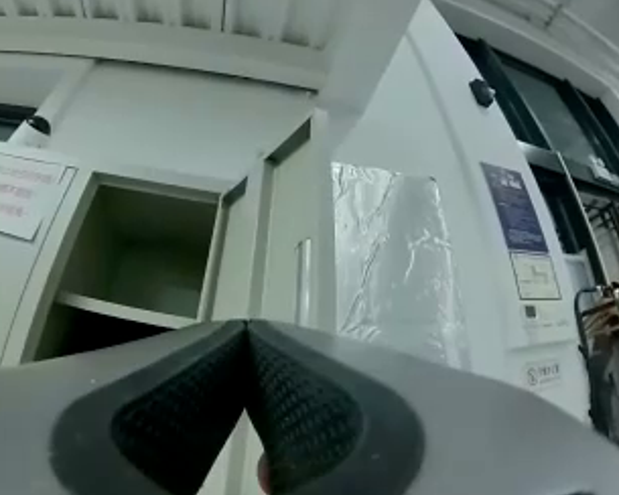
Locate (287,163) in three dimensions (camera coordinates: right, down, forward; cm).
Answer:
(-2.7, -10.7, 38.1)

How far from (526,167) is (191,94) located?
71.09 inches

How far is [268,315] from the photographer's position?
1.045 feet

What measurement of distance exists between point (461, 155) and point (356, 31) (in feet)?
2.69

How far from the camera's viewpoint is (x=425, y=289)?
59.2 cm

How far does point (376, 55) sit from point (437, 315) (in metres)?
1.00

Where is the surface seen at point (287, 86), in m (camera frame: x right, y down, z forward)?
(-0.088, -0.753, 1.308)

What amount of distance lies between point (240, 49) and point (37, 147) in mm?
1010

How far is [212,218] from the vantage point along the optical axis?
0.58m

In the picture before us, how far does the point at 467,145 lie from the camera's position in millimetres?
1492

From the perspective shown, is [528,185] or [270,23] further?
[528,185]

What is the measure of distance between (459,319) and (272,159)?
46.7 cm

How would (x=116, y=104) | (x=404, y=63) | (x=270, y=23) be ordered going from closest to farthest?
1. (x=116, y=104)
2. (x=270, y=23)
3. (x=404, y=63)

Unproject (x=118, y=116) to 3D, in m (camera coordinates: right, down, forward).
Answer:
(-0.762, -0.505, 0.999)

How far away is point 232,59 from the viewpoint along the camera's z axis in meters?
1.13

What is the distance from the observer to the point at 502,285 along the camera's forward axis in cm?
119.3

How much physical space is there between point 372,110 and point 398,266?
1.07m

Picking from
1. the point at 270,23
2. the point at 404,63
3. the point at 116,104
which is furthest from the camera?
the point at 404,63

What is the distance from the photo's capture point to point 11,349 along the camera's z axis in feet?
1.04

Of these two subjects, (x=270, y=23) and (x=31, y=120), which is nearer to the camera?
(x=31, y=120)

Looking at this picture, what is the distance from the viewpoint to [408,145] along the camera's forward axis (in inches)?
53.97

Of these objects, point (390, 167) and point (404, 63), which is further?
point (404, 63)

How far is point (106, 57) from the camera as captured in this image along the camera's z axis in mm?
1039
